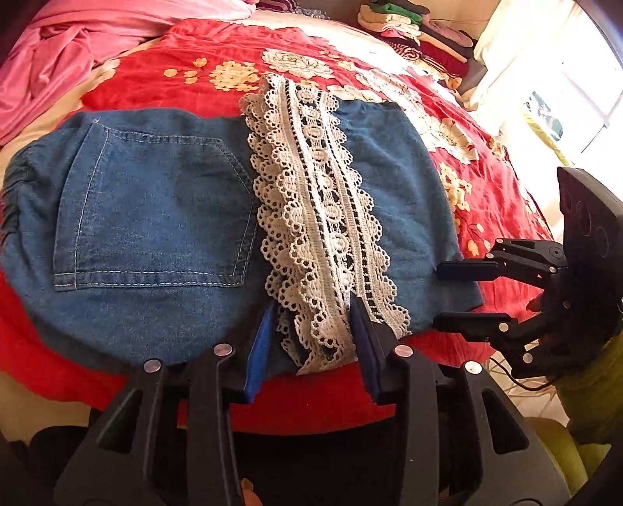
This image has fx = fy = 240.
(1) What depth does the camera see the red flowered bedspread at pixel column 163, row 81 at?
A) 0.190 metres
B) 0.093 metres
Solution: A) 0.190 metres
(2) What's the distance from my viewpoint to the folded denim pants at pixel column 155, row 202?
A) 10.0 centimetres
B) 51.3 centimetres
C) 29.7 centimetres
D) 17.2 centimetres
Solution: A) 10.0 centimetres
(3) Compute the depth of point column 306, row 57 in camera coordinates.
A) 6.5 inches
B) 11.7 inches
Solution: B) 11.7 inches
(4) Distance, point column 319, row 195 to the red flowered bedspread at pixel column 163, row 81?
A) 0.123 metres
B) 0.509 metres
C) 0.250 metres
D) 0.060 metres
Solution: C) 0.250 metres
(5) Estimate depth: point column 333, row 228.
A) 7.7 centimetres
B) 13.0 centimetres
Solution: B) 13.0 centimetres
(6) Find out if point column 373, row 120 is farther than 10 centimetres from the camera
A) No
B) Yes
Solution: B) Yes
